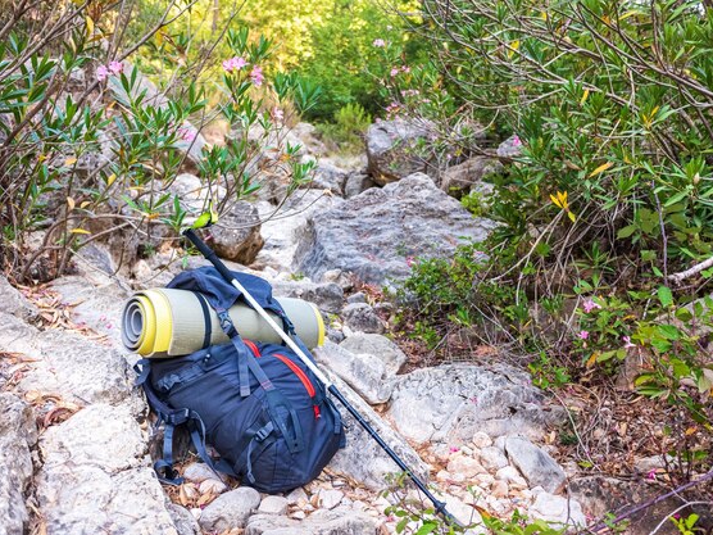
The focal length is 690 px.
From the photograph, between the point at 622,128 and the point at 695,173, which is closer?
the point at 695,173

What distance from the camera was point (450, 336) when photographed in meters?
4.86

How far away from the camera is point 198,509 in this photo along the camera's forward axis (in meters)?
2.65

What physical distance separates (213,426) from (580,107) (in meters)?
2.48

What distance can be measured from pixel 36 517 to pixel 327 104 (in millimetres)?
13164

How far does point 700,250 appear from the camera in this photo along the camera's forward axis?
3.29 meters

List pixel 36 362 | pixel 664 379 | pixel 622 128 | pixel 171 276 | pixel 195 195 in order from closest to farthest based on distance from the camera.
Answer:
pixel 664 379 < pixel 36 362 < pixel 622 128 < pixel 171 276 < pixel 195 195

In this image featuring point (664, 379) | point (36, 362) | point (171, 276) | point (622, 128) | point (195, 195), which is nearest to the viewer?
point (664, 379)

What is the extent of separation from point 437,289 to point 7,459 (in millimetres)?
3444

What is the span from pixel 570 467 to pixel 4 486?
251cm

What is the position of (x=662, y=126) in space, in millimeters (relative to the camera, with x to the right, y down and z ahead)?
(1715, -791, 3857)

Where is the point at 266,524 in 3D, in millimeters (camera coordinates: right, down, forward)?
(-336, 954, 2554)

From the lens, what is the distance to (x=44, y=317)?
3538 millimetres

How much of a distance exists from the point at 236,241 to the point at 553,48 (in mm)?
3760

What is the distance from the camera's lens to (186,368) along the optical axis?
2.98m

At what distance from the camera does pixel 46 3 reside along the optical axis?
13.0ft

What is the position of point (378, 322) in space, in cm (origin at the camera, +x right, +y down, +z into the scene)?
(18, 44, 547)

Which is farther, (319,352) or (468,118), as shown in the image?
(468,118)

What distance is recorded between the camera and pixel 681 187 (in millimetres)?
3237

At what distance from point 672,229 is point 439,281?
1.85 m

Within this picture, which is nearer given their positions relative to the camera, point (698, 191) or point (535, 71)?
point (698, 191)

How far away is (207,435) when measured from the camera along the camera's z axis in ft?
9.57

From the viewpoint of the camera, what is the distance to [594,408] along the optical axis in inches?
146
